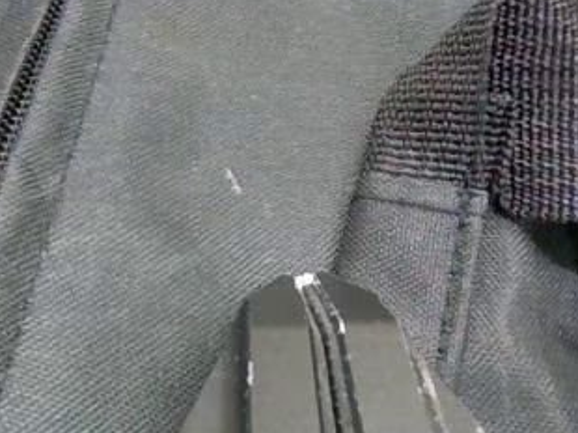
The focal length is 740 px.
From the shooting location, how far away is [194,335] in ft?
0.315

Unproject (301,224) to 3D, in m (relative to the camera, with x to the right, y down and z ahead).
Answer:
(0.002, 0.001, 0.112)

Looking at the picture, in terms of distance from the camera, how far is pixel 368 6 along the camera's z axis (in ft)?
0.460

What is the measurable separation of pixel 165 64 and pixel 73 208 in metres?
0.032

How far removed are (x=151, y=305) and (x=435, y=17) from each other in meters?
0.082

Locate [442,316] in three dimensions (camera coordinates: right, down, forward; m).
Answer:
(0.022, 0.014, 0.105)

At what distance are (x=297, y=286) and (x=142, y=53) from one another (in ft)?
0.181

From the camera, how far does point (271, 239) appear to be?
10.8cm

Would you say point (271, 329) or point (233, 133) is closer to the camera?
point (271, 329)

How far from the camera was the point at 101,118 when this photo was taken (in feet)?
0.364

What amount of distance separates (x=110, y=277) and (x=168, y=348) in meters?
0.013

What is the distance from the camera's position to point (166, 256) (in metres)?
0.102

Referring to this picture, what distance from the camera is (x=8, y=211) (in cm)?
9.9

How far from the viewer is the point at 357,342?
7.4 cm

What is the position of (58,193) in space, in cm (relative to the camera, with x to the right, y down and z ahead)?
(-3.3, -0.3, 10.3)

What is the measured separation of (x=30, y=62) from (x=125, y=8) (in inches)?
0.79

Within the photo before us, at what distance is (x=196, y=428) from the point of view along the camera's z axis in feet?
0.224

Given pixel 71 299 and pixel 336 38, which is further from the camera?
pixel 336 38

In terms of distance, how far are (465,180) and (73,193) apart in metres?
0.060

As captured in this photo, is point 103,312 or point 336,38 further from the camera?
point 336,38

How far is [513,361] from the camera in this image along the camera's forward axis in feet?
0.343
